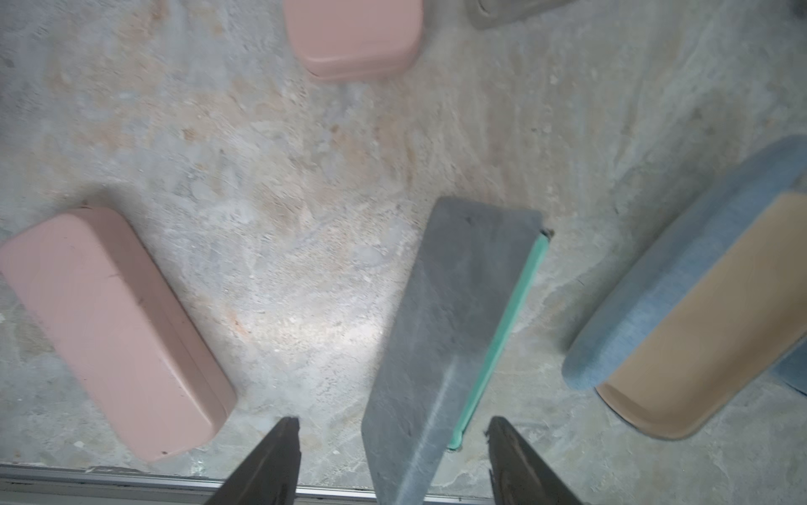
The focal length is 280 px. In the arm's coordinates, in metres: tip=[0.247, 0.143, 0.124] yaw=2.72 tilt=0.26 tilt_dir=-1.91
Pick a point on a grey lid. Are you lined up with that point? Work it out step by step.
Grey lid: at (449, 314)
Going straight down, the gripper lands at: (398, 315)
Gap right in the picture ~ 0.025 m
Gap up in the picture ~ 0.018 m
Picture right, in the arm's axes = (cos(yaw), sin(yaw)) = (cos(2.72), sin(2.72)) = (-0.912, 0.409)
Picture up, in the arm's axes = (-sin(yaw), cos(yaw)) = (-0.409, -0.912)
Move = gap right * picture right + gap up * picture up = 0.025 * (-0.912, 0.409) + 0.018 * (-0.409, -0.912) = (-0.030, -0.006) m
Goal = tip + move = (0.247, 0.143) + (-0.030, -0.006) = (0.217, 0.137) m
Distance to move = sqrt((-0.030)**2 + (-0.006)**2) = 0.031 m
Lined up (within 0.02 m)? 0.031 >= 0.02, so no
